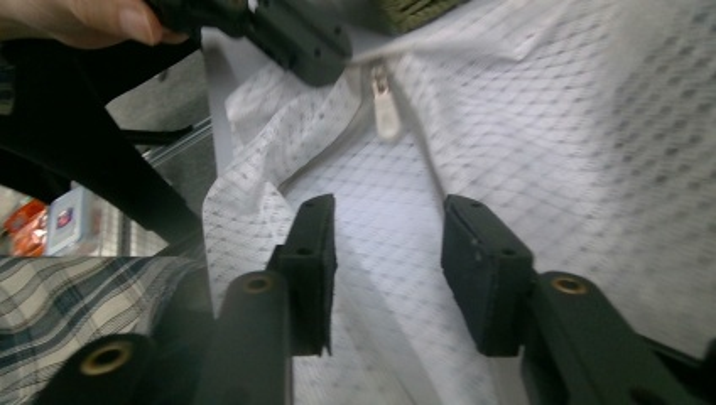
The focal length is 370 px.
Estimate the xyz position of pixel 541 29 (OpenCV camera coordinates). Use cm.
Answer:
(7.8, -7.3, 15.4)

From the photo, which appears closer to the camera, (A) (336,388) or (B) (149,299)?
(A) (336,388)

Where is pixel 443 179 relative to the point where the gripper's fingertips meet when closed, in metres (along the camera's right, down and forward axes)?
(0.021, -0.014, 0.016)

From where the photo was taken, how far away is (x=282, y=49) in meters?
0.152

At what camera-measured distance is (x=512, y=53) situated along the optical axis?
0.156 m

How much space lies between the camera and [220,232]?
0.163 m

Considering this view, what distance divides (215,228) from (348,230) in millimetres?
63

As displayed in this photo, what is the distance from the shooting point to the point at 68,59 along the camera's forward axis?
0.891 ft

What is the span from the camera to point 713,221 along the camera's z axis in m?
0.103

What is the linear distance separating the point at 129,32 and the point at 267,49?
0.185 ft

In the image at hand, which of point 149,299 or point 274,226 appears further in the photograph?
point 149,299

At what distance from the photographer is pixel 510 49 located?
0.156m

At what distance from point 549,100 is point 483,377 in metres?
0.102

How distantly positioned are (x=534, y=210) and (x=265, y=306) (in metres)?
0.082

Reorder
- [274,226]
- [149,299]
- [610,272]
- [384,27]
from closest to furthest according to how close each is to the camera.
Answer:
1. [610,272]
2. [274,226]
3. [384,27]
4. [149,299]

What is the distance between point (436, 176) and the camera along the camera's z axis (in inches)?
5.29

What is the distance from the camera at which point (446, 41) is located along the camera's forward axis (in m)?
0.160

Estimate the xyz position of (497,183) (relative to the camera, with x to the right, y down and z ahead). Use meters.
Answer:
(0.044, -0.006, 0.116)

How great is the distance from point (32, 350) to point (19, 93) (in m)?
0.182

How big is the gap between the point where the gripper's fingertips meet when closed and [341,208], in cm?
4.5

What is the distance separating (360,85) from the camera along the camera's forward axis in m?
0.173

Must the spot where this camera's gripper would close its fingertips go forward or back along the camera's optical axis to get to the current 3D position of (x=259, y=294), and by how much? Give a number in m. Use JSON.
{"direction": "back", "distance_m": 0.046}

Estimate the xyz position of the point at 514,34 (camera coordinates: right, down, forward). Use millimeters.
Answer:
(67, -71, 155)

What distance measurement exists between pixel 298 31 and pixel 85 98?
0.800 feet

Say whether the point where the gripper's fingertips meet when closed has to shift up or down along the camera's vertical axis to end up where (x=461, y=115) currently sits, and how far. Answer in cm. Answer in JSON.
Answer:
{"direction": "up", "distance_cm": 4.1}

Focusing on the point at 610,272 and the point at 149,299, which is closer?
the point at 610,272

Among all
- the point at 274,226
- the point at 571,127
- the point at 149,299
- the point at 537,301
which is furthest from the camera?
the point at 149,299
